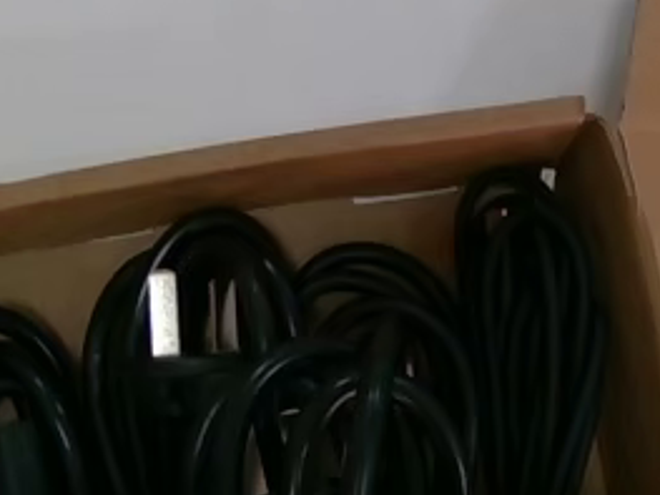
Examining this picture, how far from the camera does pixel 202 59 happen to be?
0.295 meters

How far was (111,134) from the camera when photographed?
0.292 m

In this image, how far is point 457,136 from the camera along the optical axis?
0.243m

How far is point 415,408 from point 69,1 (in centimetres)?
16.3

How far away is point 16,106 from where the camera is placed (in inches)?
11.54

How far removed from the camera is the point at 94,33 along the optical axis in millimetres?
296

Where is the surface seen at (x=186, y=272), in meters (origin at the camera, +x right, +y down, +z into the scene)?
(-0.037, 0.006, 0.265)

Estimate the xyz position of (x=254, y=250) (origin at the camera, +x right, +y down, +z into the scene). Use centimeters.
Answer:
(-1.9, 0.0, 26.2)

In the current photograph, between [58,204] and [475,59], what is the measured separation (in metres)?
0.131

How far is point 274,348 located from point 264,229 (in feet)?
0.141

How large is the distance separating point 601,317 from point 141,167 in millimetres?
121

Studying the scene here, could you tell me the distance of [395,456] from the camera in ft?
0.765

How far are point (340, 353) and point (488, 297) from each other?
0.045 m

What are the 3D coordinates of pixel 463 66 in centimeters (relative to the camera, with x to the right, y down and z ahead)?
(4.1, -5.6, 29.7)

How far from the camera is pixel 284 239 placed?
279 millimetres

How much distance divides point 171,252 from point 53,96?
69 mm

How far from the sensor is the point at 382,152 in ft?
0.808

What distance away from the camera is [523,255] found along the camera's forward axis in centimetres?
25.8
